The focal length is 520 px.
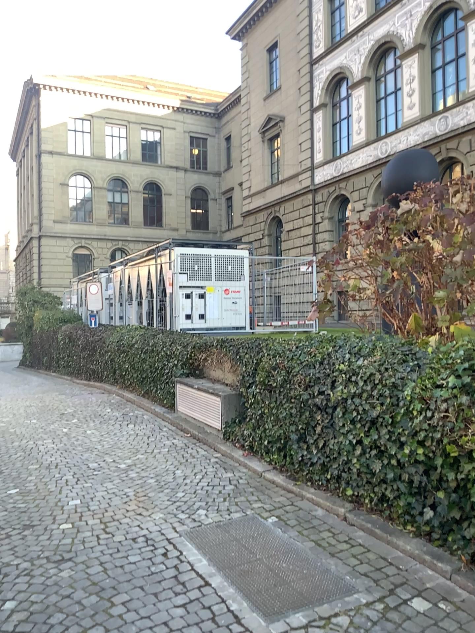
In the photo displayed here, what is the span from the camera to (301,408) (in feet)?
16.2

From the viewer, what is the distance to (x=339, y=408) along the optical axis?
445 cm

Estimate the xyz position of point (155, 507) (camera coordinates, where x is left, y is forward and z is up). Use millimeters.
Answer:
(671, 4367, -1643)

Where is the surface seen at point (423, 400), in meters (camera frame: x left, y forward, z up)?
(-1.27, 3.56, -0.62)

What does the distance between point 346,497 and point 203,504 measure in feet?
3.89

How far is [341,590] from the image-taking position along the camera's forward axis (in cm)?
304

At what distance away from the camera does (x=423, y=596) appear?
2.96 metres

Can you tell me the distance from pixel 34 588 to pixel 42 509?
129cm

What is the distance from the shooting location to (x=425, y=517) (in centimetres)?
352

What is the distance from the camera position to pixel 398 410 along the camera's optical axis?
12.3 ft

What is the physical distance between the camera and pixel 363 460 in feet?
13.4

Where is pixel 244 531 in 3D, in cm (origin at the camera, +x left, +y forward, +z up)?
(-6, 384, -163)

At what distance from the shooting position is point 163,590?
10.2 feet

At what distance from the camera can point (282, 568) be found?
10.8 feet
